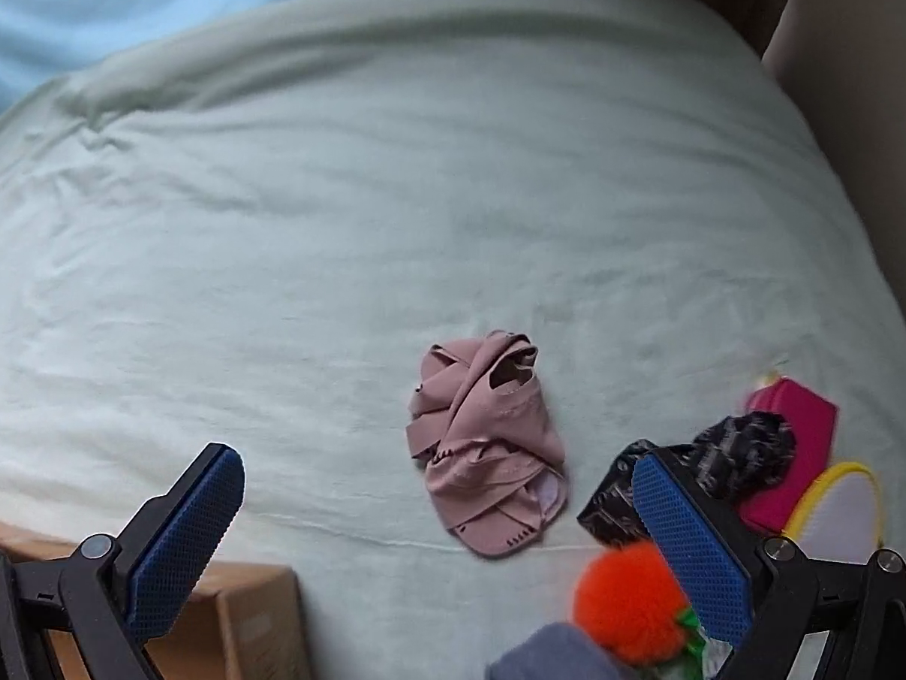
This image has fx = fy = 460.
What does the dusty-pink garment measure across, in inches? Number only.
2.7

